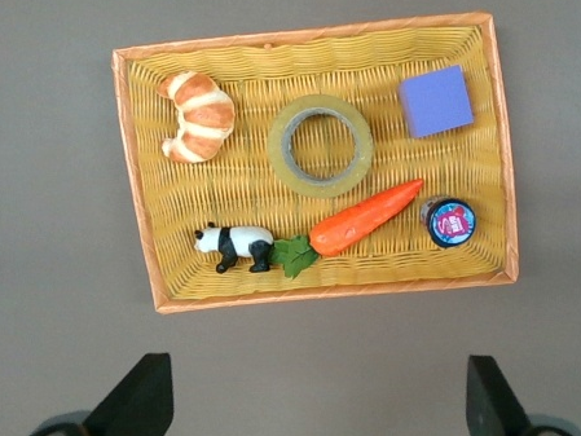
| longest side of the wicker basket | 0.39 metres. |
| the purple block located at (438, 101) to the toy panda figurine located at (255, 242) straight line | 0.25 metres. |
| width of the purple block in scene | 0.07 metres. |
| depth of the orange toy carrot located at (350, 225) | 0.55 metres. |
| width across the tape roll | 0.11 metres. |
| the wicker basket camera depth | 0.56 metres. |
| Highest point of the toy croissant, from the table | 0.05 metres. |
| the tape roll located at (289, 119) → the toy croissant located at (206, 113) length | 0.09 metres. |
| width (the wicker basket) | 0.28 metres. |
